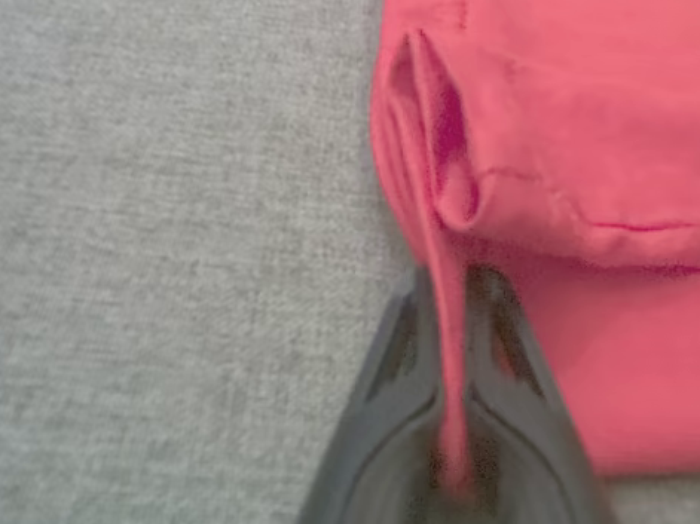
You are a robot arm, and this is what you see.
less depth (the spot at x=63, y=466 vs the spot at x=436, y=156) = the spot at x=63, y=466
the spot at x=156, y=251 observed depth = 10.9 cm
camera-to-spot at x=37, y=199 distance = 11.3 cm
lens-to-spot at x=3, y=284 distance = 10.3 cm
the spot at x=431, y=358 distance to camera = 8.5 cm
the spot at x=520, y=184 depth from viewpoint = 9.8 cm
Euclidean distance the spot at x=3, y=284 to the spot at x=436, y=156 = 6.2 cm
Euclidean distance the spot at x=37, y=199 to the spot at x=156, y=251 = 2.0 cm
